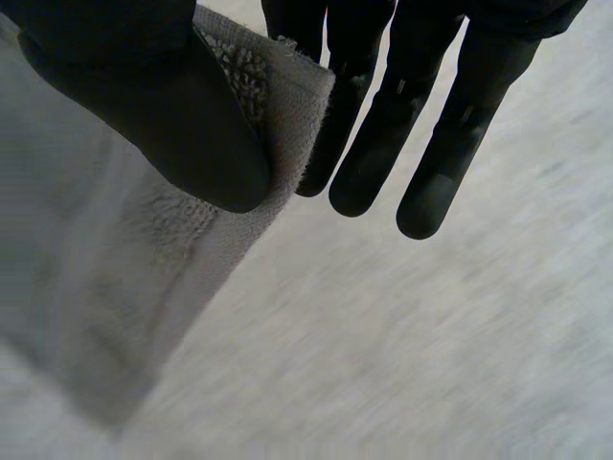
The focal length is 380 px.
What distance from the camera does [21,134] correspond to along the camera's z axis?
0.51 m

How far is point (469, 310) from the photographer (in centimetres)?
53.9

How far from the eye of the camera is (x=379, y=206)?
0.56m

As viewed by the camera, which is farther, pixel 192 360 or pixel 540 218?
pixel 540 218

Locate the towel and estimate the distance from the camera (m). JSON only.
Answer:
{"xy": [87, 288], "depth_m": 0.481}

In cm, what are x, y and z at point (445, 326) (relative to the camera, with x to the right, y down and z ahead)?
(20.0, 14.0, 52.9)

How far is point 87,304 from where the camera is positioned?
476 millimetres

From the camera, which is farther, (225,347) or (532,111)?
(532,111)

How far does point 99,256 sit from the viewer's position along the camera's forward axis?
0.49 metres

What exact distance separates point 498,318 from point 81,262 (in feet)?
1.90

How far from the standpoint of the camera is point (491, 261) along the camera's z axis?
0.56m

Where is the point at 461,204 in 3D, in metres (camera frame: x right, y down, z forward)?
(0.241, -0.034, 0.575)

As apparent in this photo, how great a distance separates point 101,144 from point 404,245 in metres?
0.45

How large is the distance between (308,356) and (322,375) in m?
0.03

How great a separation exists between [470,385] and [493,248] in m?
0.20

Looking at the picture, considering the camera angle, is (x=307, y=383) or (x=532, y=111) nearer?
(x=307, y=383)

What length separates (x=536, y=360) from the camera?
1.750ft

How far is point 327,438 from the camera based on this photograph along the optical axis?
18.74 inches
